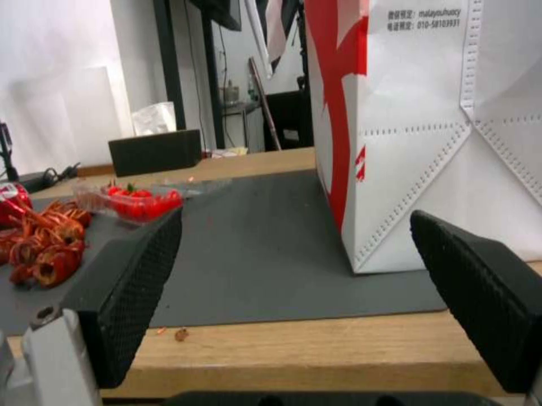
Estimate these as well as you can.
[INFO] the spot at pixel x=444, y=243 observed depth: 98 mm
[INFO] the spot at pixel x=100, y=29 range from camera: 791 mm
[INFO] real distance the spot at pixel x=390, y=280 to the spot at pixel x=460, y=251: 141 mm
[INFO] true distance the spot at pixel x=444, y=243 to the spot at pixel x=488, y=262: 17 mm
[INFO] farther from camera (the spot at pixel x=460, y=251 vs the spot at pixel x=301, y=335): the spot at pixel x=301, y=335
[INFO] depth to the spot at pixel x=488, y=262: 82 mm
